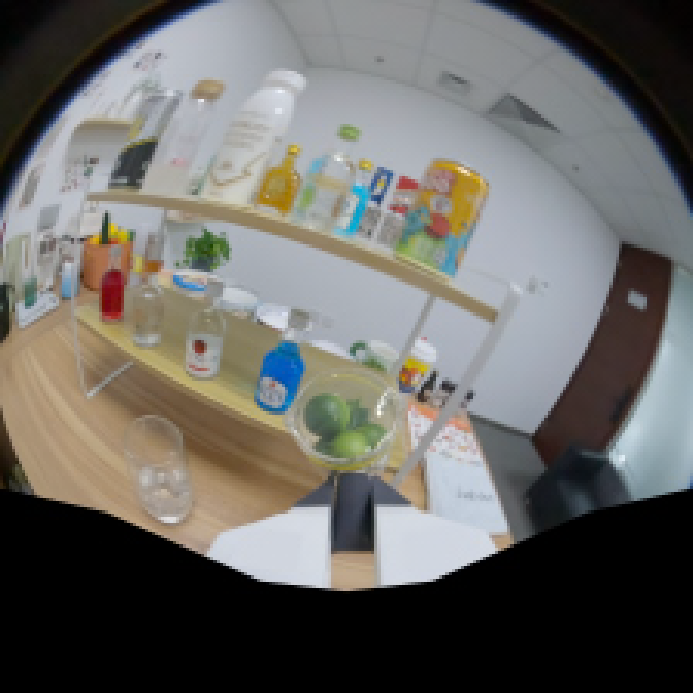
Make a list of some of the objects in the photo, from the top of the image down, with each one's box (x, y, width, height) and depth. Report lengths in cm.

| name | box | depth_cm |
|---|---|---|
| clear glass bottle | [291, 124, 68, 108] | 17.2 |
| small amber bottle | [257, 145, 43, 72] | 27.5 |
| clear glass bottle | [334, 158, 40, 80] | 26.9 |
| yellow drink can | [396, 158, 93, 120] | 17.2 |
| green potted plant | [176, 229, 56, 43] | 127.0 |
| clear glass bottle | [133, 275, 31, 71] | 22.5 |
| clear glass bottle | [186, 278, 40, 103] | 22.6 |
| blue liquid bottle | [254, 309, 55, 106] | 23.1 |
| clear drinking glass | [124, 415, 68, 108] | 22.7 |

